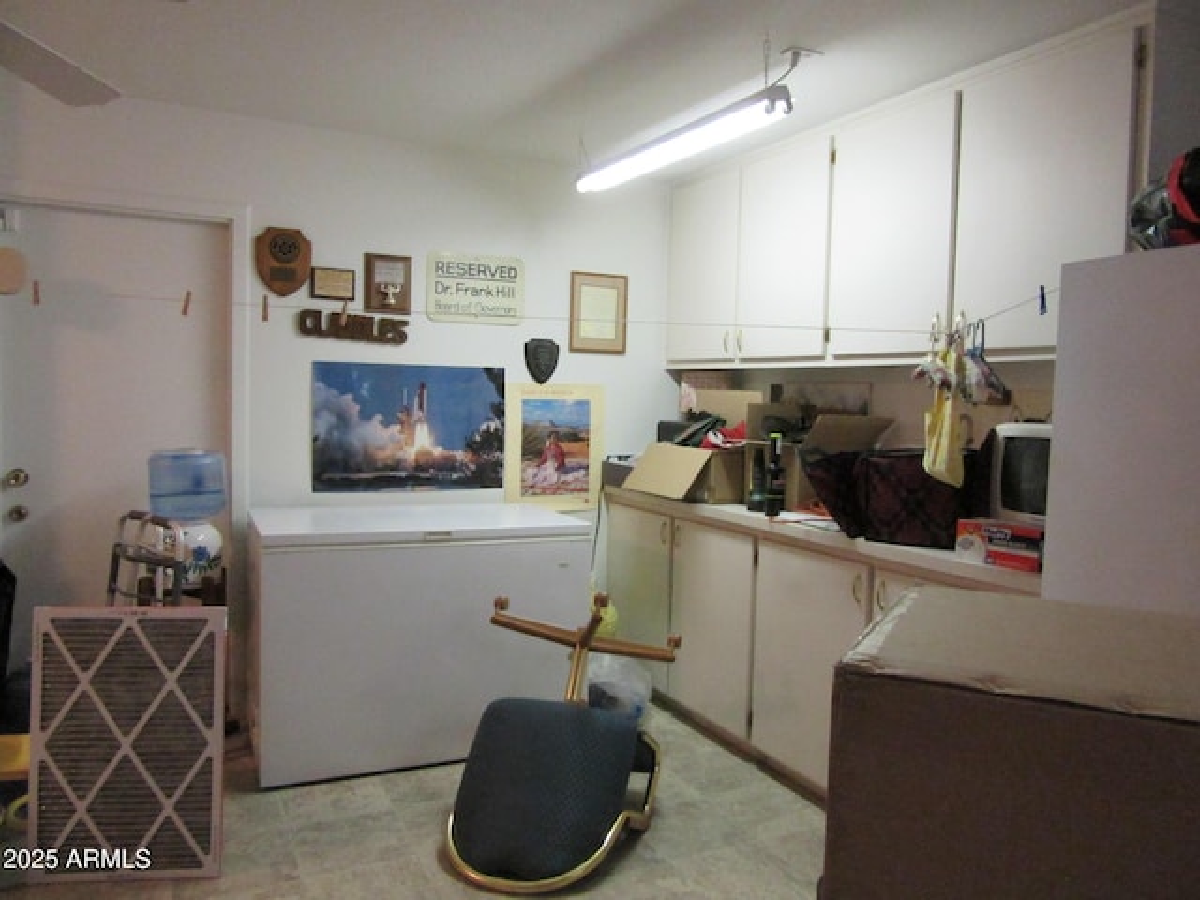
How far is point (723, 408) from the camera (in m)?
3.685
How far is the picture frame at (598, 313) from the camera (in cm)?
397.1
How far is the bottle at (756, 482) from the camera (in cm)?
315.2
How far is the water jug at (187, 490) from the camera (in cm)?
313.7
